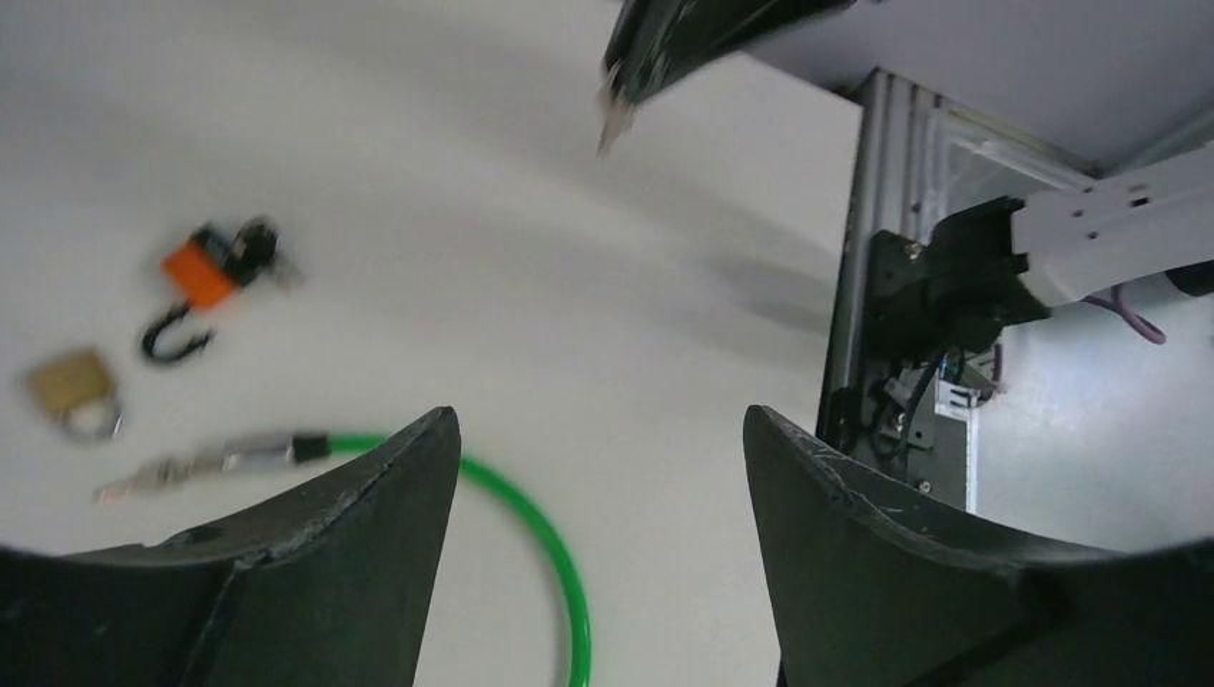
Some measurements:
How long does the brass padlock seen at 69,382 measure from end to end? 5.6 centimetres.
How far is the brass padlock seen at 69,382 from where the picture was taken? 36.6 centimetres.
